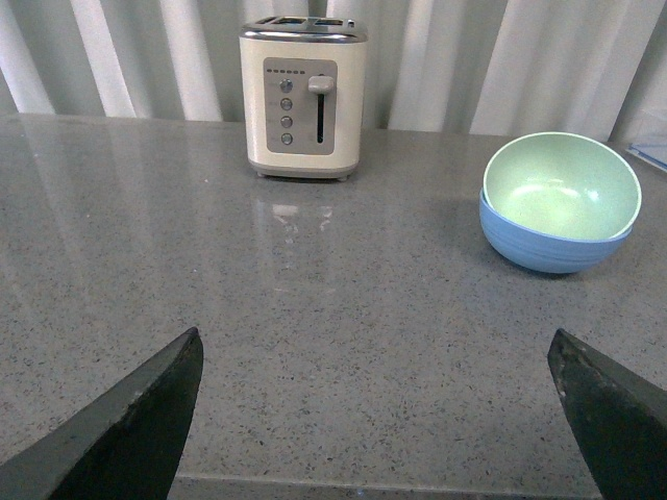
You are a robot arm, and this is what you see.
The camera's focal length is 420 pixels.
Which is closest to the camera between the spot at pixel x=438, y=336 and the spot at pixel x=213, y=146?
The spot at pixel x=438, y=336 is closest.
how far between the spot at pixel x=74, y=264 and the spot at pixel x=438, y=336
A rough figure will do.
~33 cm
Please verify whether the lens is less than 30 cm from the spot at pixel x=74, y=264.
no
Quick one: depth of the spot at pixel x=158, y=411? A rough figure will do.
Depth: 8 cm.
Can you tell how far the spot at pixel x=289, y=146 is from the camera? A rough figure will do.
The spot at pixel x=289, y=146 sits about 51 cm away.
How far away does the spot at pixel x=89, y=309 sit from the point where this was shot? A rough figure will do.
I'd estimate 33 cm.
